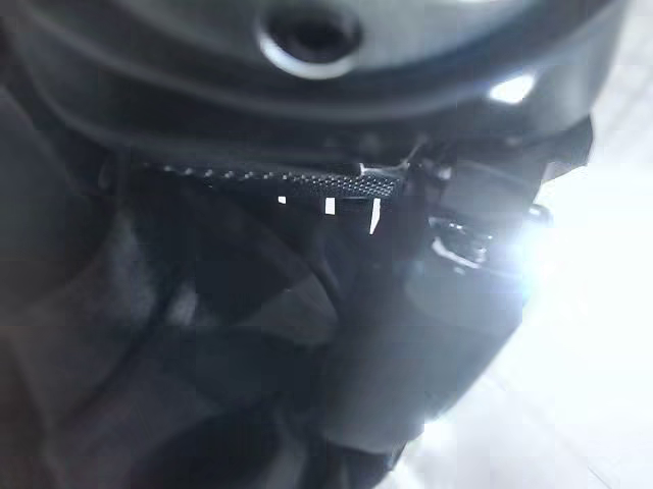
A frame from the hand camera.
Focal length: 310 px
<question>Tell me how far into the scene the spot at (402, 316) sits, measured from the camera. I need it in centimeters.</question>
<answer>About 6.7 cm</answer>
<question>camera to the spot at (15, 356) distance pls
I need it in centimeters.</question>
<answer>About 6.1 cm</answer>
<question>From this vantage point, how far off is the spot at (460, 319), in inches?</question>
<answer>About 2.6 in</answer>
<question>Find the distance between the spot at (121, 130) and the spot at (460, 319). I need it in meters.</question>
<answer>About 0.079 m</answer>
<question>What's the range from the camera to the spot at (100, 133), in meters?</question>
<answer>About 0.062 m</answer>
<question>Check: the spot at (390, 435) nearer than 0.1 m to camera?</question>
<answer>Yes</answer>
